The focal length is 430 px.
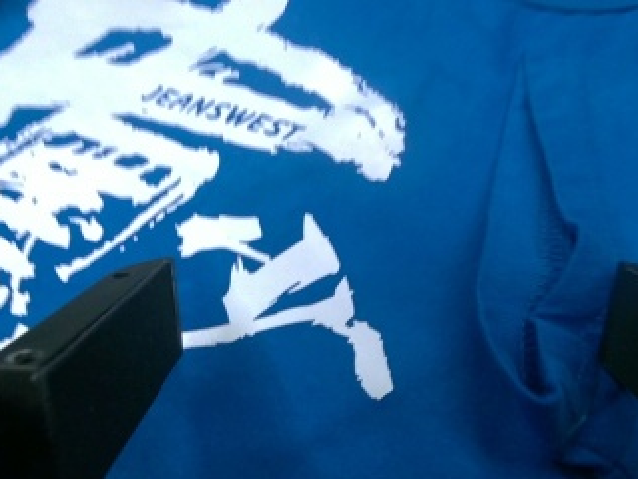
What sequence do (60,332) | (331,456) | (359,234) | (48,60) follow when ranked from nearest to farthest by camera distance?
(60,332) < (331,456) < (359,234) < (48,60)

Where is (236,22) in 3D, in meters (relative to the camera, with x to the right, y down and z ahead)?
(-0.031, -0.081, 0.163)

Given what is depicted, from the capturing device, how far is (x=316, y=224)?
0.391 ft

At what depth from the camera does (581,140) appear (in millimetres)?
112

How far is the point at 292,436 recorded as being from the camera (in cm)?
9.4

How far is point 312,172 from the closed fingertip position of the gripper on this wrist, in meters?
0.035

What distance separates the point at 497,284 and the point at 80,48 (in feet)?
0.539

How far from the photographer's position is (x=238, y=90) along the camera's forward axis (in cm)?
14.6

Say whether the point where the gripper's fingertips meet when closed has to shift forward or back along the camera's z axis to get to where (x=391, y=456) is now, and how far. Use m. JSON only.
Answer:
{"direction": "back", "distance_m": 0.021}

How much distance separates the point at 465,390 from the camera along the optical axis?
0.311 ft

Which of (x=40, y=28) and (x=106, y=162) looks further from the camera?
(x=40, y=28)

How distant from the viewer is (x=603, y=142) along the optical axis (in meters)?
0.123

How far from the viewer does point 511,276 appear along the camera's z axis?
0.090 metres

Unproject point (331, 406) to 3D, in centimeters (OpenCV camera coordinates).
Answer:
(0.3, 3.7, 9.6)

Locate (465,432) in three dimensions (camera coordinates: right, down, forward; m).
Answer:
(0.032, 0.041, 0.091)

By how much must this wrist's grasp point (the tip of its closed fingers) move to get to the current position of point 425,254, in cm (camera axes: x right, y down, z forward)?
(1.2, -0.3, 0.0)

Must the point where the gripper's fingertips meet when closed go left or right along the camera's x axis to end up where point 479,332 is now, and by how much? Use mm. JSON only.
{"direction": "right", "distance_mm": 19}

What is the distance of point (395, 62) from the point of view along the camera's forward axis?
146mm

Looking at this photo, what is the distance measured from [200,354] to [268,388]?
19 mm

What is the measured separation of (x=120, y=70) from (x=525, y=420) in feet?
0.530

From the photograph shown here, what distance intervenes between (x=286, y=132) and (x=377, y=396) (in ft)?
0.270

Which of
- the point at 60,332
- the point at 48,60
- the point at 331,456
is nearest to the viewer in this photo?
the point at 60,332

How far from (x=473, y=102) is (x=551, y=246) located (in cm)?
6.3

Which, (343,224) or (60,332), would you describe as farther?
(343,224)

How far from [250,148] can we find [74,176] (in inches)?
2.09

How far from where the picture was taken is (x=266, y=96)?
0.144 meters

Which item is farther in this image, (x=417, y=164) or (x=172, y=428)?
(x=417, y=164)
